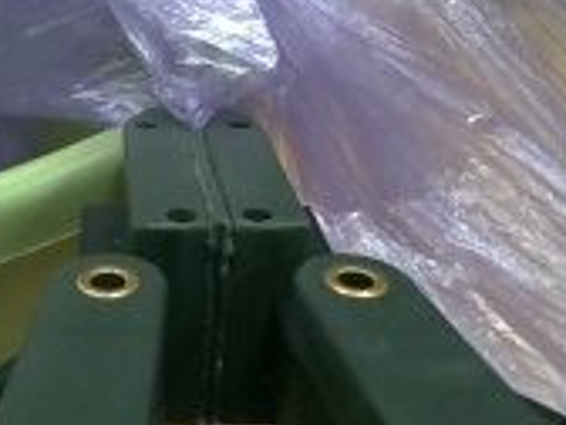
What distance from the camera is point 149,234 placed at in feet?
0.265

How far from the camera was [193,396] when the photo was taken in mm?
85

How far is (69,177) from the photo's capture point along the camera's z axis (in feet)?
0.298

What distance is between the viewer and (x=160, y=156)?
0.092m

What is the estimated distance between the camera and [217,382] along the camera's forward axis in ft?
0.282
